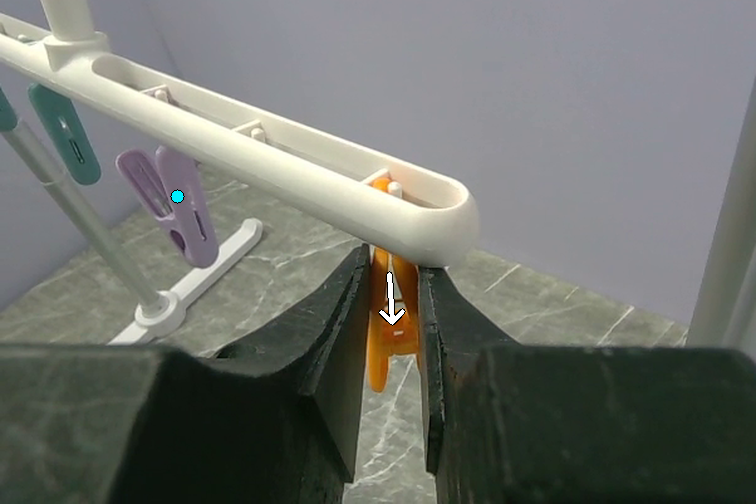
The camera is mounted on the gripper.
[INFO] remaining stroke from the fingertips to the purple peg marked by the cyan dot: 5 cm
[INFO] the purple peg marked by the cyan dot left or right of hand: left
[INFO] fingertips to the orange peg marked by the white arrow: 2 cm
